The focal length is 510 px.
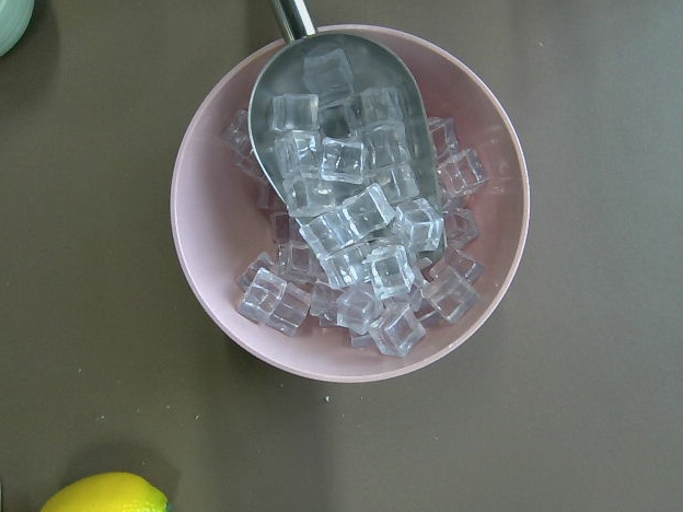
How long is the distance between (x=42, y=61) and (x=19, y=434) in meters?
0.290

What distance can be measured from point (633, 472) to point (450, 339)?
20.0 centimetres

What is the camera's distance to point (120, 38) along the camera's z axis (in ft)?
1.289

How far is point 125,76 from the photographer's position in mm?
392

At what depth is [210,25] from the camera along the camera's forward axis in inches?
15.30

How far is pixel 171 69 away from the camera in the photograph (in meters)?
0.390

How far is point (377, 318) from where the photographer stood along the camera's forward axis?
29.6 centimetres

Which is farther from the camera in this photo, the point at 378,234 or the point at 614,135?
the point at 614,135

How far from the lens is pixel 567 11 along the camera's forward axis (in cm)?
37.0

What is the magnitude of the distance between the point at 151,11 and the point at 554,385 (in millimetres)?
413

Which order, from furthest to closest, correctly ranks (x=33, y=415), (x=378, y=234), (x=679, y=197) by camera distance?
(x=33, y=415)
(x=679, y=197)
(x=378, y=234)

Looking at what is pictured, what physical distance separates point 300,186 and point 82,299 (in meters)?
0.212

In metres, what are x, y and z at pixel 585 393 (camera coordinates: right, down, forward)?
(0.174, 0.099, 0.361)

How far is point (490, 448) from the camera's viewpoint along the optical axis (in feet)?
1.196

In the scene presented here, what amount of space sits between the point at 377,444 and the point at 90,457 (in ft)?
0.712

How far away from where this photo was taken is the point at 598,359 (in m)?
0.361

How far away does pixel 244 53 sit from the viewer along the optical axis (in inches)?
15.22

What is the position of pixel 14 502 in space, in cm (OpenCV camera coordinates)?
(-25.0, 18.9, 38.6)

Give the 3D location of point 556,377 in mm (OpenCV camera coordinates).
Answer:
(155, 88, 363)

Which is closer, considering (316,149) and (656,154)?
(316,149)

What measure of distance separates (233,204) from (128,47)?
0.545 feet

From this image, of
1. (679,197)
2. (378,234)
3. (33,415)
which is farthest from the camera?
(33,415)

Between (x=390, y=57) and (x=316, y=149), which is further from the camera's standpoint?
(x=316, y=149)
